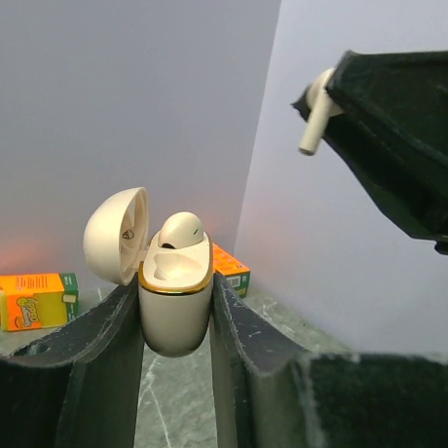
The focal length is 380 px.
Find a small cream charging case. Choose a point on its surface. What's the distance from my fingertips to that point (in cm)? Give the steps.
Where the fingertips would meet: pixel (180, 281), depth ≈ 14.9 cm
Small cream charging case: pixel (175, 278), depth ≈ 11.7 cm
Ahead = object depth - fingertip depth = 11.7 - 14.9 = -3.2 cm
Right of the fingertips ≈ 0.0 cm
Down from the fingertips ≈ -0.5 cm
Straight-line distance = √(ahead² + right² + down²) = √((-3.2)² + 0.0² + (-0.5)²) = 3.2 cm
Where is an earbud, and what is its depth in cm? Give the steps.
Location: (182, 229)
Opposite edges: (161, 230), (203, 230)
Span in pixels = 203 - 161 = 42 px
Real span ≈ 1.5 cm
Depth = focal length × real span / span in pixels = 380 × 1.5 / 42 = 13.6 cm
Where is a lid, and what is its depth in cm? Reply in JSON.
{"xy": [117, 228], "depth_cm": 11.2}
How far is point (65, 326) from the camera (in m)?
0.093
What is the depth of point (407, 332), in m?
0.680
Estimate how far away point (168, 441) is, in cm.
48.6
